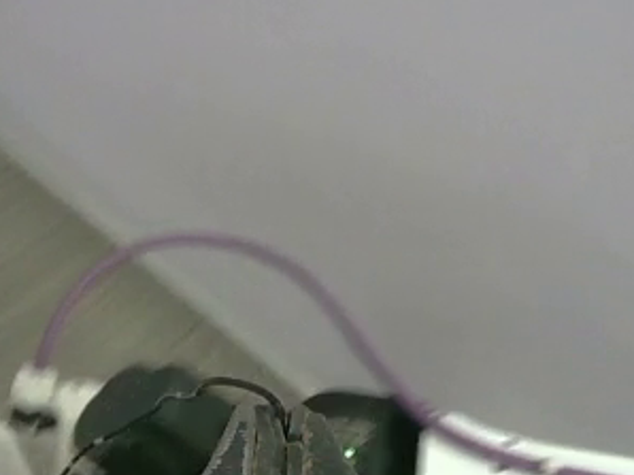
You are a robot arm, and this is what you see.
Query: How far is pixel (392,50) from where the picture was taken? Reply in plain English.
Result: The camera is separated from pixel (392,50) by 701 millimetres.
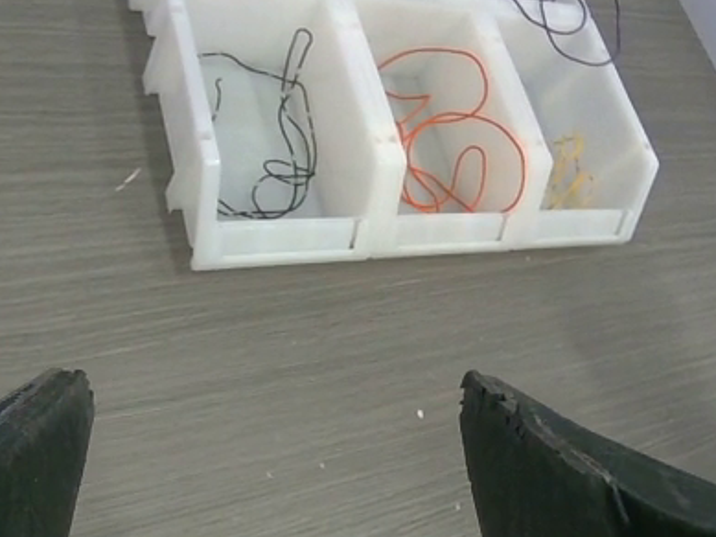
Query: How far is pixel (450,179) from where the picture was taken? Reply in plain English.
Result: The camera is separated from pixel (450,179) by 568 millimetres.
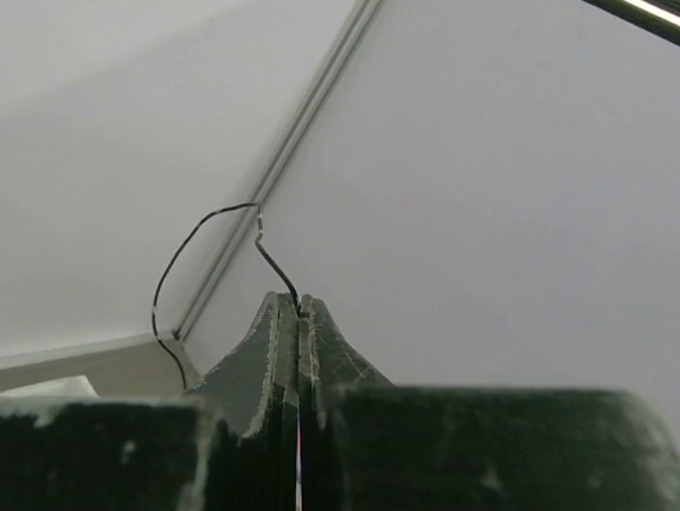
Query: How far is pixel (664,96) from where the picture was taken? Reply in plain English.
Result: The camera is separated from pixel (664,96) by 703 millimetres.
